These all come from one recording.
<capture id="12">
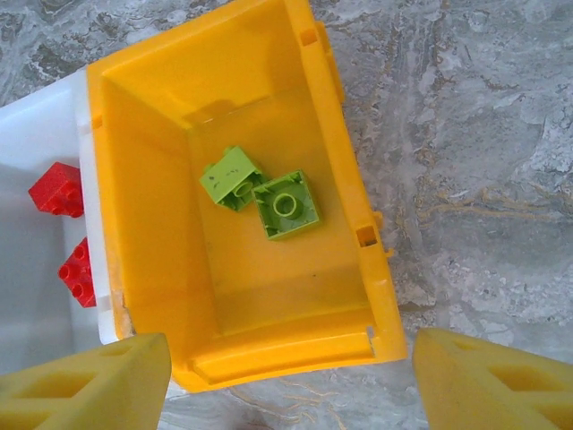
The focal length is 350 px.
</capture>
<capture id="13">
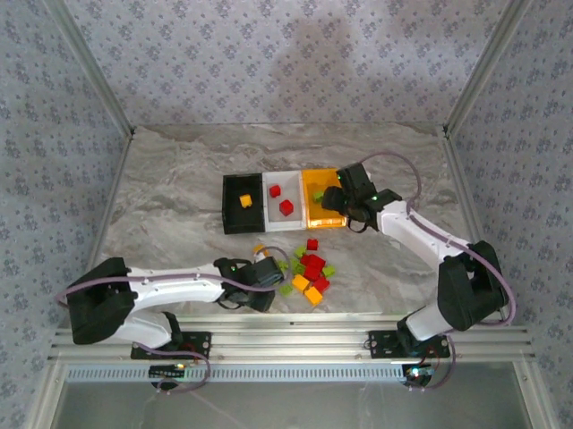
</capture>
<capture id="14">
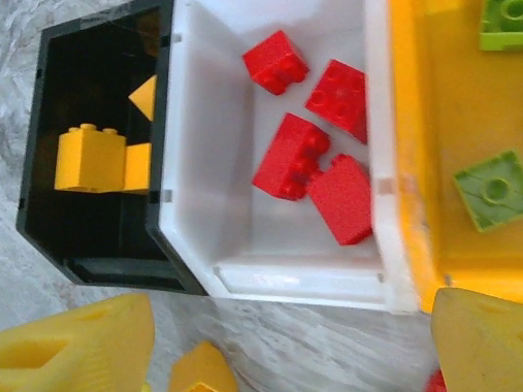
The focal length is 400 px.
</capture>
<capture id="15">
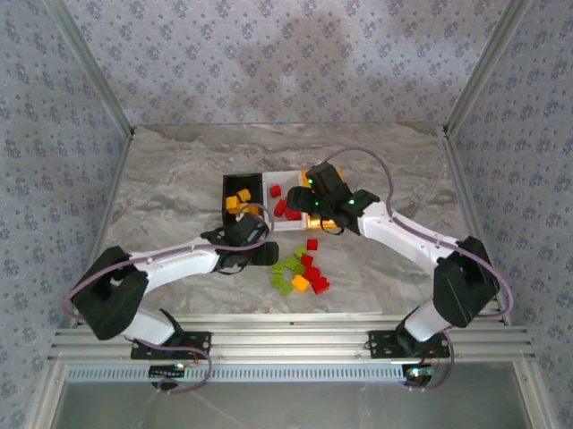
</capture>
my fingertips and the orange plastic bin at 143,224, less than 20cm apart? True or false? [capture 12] True.
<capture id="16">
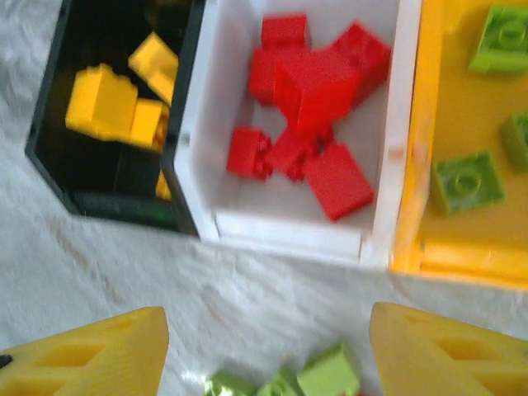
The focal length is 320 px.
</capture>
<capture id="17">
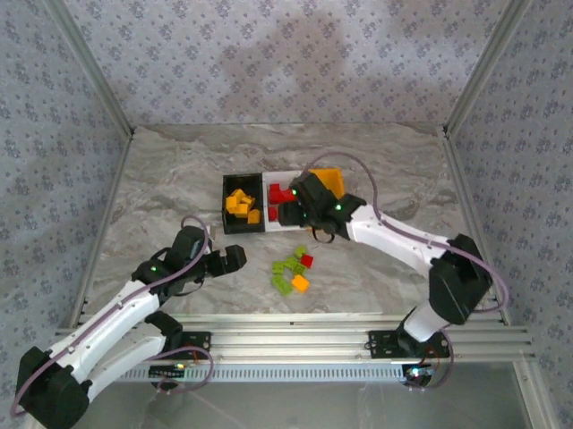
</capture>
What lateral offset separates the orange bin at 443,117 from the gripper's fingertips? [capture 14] Right by 9cm.
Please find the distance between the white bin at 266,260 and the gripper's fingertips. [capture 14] Around 14cm.
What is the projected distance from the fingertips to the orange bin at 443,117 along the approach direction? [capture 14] Around 15cm.
